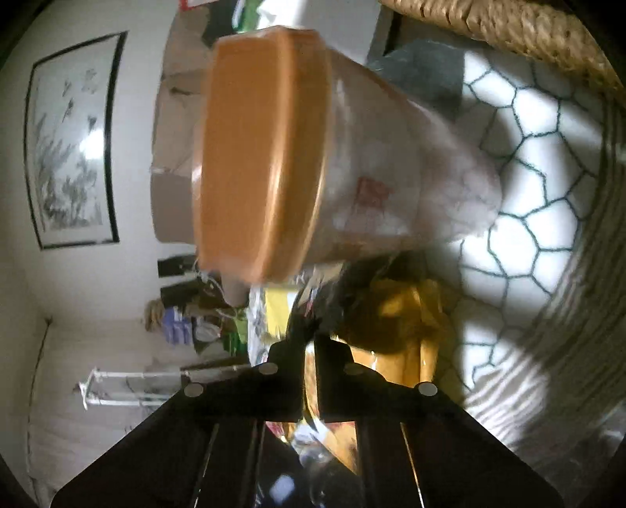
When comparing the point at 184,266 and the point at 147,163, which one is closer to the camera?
the point at 147,163

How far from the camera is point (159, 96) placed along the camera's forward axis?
3.287 feet

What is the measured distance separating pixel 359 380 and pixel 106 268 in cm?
235.8

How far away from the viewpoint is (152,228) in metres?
1.595

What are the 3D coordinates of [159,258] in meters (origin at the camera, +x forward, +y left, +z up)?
(1.730, 1.217, 0.004)

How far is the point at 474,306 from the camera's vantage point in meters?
0.118

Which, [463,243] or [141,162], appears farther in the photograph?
[141,162]

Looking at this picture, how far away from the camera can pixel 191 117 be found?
1.077 m

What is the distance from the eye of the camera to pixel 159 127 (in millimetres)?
1078

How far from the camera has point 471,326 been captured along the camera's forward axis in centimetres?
12.0

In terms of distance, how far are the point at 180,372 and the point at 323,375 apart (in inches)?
65.51

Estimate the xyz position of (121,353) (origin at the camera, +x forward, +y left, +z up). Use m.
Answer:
(1.606, 1.698, -0.864)

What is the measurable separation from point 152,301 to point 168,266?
0.463 metres

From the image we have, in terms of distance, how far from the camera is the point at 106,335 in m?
1.676

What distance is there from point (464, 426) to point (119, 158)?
2.013m

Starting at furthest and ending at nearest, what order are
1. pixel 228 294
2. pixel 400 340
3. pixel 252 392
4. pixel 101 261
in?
pixel 101 261 > pixel 228 294 > pixel 400 340 > pixel 252 392

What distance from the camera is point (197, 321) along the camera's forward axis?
5.966 ft

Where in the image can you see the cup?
[313,156]
